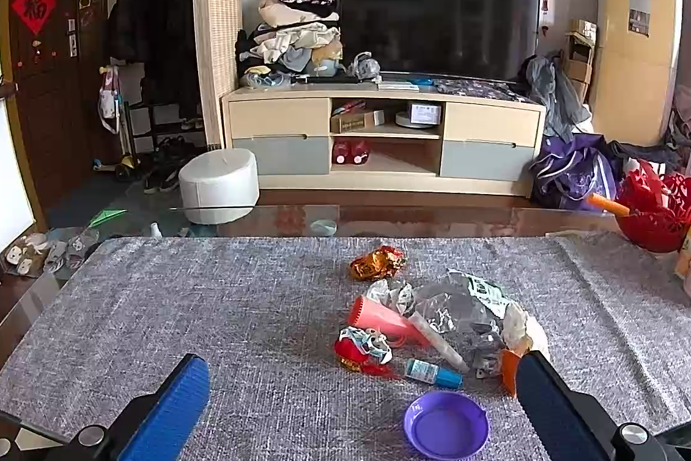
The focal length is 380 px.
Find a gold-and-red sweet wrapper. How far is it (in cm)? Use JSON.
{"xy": [377, 263], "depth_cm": 48.5}
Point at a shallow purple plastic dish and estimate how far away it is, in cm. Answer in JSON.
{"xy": [444, 425], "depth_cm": 31.5}
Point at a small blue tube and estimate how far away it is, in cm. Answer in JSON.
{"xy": [432, 373], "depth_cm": 35.2}
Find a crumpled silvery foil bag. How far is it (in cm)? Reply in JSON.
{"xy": [460, 312], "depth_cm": 37.4}
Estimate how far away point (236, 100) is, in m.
1.520
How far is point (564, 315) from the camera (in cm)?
44.5
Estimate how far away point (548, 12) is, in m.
1.692
